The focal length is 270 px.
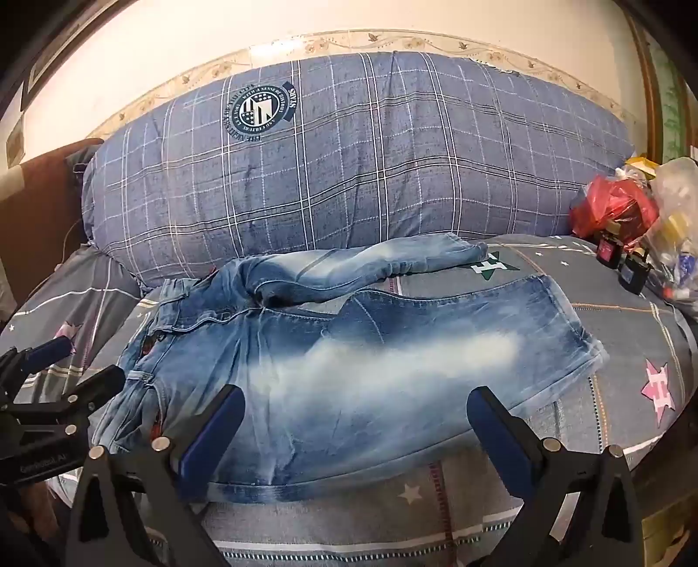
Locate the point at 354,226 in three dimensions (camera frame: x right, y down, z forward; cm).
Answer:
(0.5, -15.5, 50.3)

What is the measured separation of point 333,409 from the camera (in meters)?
0.216

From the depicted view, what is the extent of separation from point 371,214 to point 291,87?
0.331 metres

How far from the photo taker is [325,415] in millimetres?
211

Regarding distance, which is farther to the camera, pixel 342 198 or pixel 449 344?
pixel 342 198

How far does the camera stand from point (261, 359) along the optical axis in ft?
0.877

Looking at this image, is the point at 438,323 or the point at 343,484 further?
the point at 438,323

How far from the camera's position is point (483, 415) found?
0.091 meters

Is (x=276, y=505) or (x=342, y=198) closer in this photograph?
(x=276, y=505)

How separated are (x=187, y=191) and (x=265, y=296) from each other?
0.361 m

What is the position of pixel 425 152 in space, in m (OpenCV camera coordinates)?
(0.144, -0.305, 0.454)

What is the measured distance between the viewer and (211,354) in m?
0.279

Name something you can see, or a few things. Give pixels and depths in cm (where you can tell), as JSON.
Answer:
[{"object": "wall", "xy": [305, 26]}, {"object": "pants", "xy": [331, 349], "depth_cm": 24.6}, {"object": "big pillow", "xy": [349, 165], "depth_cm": 46.0}, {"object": "bed", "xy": [611, 305]}]

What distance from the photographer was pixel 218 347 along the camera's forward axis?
0.287 meters

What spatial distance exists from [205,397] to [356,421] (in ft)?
0.501

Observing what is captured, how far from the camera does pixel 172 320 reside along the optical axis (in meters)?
0.326

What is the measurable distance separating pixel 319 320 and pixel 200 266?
36.8 cm

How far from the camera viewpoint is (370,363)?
0.813ft
